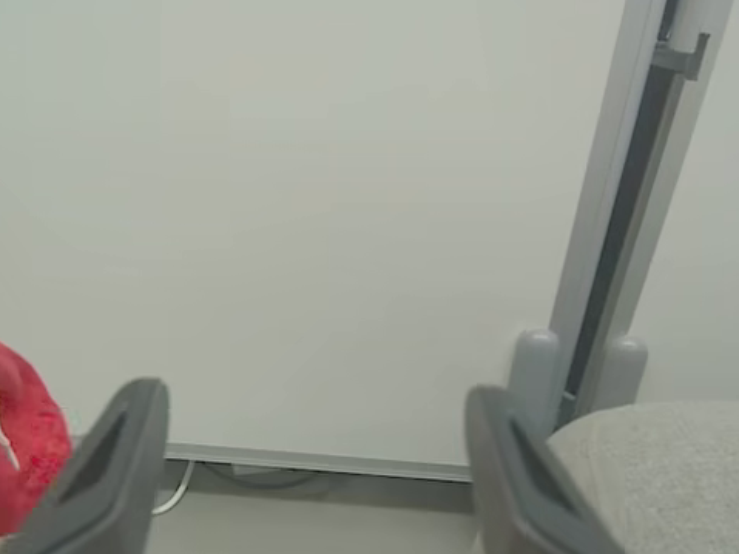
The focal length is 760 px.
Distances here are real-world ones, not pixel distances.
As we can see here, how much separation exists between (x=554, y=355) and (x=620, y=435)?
1.055 feet

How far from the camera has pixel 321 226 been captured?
661 mm

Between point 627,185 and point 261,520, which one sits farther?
point 261,520

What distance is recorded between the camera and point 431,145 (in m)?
0.63

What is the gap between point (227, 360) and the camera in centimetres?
71.4

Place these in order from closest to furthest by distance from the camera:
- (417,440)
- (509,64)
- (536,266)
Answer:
(509,64)
(536,266)
(417,440)

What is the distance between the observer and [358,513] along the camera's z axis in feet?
2.62

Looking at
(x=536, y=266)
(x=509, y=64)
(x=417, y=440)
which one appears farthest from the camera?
(x=417, y=440)

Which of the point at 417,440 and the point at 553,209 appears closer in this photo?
the point at 553,209

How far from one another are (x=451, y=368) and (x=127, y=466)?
2.114ft

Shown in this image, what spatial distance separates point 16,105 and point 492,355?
468 mm

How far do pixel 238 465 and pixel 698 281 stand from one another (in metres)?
0.51

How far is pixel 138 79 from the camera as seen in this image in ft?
2.01

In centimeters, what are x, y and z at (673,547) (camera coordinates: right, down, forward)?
(12.3, 10.9, 30.1)

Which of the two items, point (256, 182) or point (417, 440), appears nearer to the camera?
point (256, 182)

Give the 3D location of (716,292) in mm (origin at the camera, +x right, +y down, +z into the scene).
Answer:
(306, 15, 686)

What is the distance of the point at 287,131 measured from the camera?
629mm

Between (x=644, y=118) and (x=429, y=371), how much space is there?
0.28m

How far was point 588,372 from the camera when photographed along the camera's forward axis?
2.369ft

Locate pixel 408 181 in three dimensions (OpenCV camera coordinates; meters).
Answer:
(0.031, -0.079, 0.646)

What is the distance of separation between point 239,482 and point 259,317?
23.7cm

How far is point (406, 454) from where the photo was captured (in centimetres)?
75.7

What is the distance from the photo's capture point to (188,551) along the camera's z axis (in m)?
0.72
